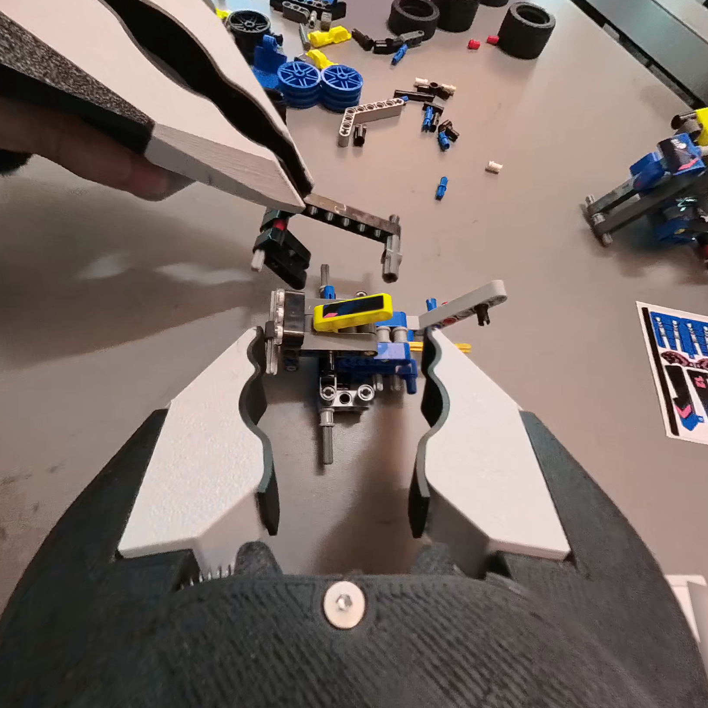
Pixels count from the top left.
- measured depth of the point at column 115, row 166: 122 mm
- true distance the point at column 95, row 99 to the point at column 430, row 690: 146 mm
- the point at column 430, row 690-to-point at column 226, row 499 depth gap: 25 mm
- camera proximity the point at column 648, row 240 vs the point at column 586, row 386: the point at column 586, row 386
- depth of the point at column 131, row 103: 101 mm
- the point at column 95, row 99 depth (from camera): 95 mm
